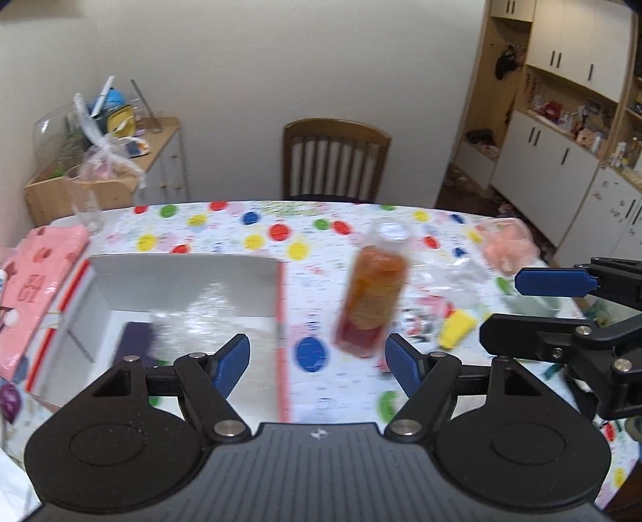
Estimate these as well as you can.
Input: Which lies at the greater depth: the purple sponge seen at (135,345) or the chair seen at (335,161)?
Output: the chair
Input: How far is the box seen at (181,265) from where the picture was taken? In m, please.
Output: ~0.343 m
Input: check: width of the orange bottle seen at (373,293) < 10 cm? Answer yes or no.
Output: yes
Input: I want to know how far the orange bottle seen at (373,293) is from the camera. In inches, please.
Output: ~12.1 in
